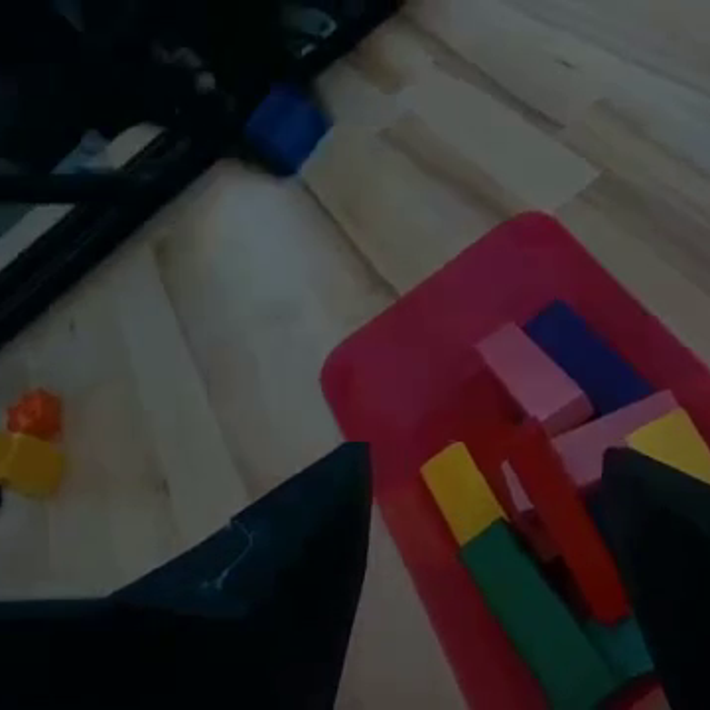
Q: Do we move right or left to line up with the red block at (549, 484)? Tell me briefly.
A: Easy: right.
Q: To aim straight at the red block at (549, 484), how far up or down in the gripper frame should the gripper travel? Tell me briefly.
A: Roughly 7 cm down.
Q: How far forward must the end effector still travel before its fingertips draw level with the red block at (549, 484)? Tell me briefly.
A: Approximately 10 cm.
